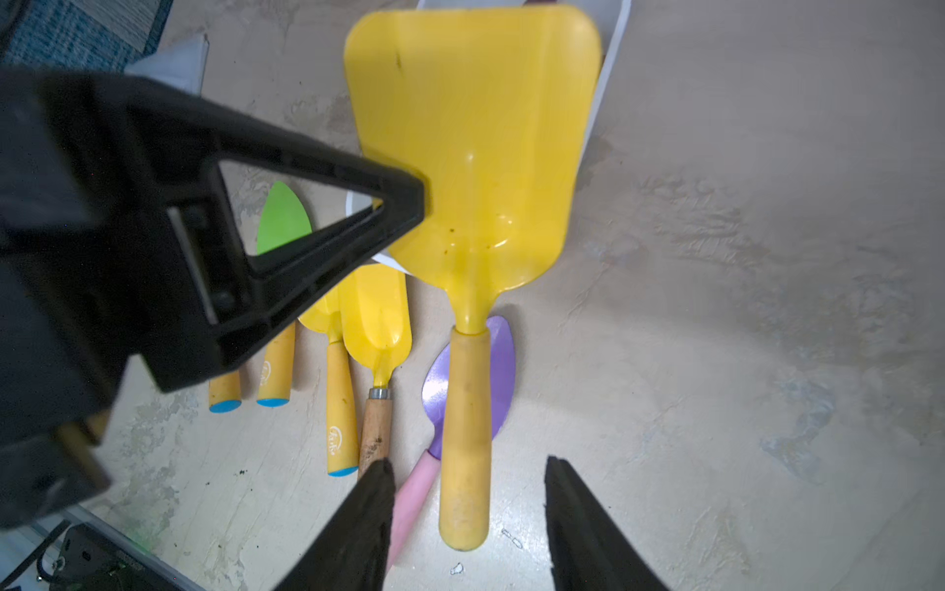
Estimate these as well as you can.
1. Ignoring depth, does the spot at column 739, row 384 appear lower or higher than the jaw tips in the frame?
Higher
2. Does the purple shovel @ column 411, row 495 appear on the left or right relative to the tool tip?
Left
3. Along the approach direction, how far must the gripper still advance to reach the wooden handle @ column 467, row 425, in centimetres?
Around 3.5 centimetres
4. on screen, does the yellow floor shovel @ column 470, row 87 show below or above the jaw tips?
Above
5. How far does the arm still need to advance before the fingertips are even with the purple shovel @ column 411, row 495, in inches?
Around 4.0 inches
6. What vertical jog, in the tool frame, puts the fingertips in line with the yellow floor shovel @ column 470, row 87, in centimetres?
9.5 centimetres up
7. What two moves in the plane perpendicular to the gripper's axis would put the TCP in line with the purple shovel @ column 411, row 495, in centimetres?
4.3 centimetres left / 15.7 centimetres down
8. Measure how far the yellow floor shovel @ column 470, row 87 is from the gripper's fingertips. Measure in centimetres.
Around 11.5 centimetres
